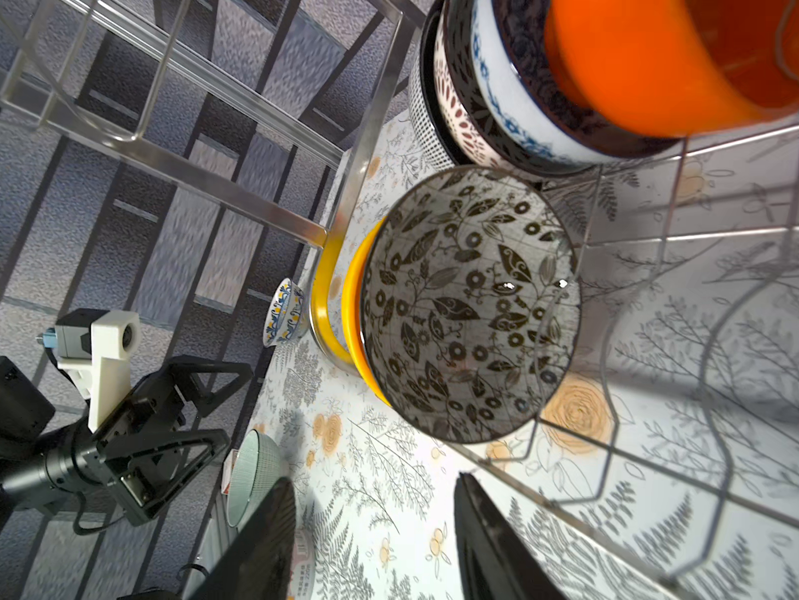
Q1. Where should a robot be, left or right of the orange bowl at (654, 68), to push it away from the side edge of the picture it's nearest?
A1. right

Q2. Would a person facing the camera need to reach to their right to get the orange bowl at (654, 68)?
A2. no

